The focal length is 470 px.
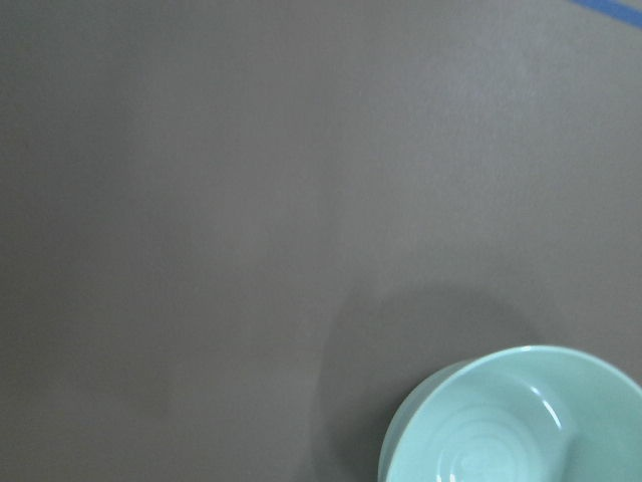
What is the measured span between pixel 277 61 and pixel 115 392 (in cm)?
16.1

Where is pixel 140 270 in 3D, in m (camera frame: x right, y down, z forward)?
(-0.076, 0.011, 0.198)

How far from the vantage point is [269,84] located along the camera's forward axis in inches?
8.44

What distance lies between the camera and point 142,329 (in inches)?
7.69

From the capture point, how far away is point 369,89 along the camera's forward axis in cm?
22.1

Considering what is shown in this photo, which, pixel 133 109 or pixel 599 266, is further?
pixel 599 266

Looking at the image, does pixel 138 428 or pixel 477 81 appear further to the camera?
pixel 477 81

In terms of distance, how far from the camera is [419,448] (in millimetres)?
204

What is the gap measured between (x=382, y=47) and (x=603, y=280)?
0.155 meters

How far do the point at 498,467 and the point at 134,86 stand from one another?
0.234 m

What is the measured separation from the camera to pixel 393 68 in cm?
22.3

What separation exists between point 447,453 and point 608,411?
0.226ft

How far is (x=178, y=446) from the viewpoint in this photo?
192 millimetres

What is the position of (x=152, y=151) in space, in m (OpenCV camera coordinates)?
(-0.074, -0.040, 0.204)

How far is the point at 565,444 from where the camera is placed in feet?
0.687

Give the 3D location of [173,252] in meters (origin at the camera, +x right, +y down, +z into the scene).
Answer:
(-0.064, 0.004, 0.200)

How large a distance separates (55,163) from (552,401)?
0.240m

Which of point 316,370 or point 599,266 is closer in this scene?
point 316,370

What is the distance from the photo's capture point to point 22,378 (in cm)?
18.8

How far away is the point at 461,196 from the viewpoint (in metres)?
0.221

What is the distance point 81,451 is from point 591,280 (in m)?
0.239
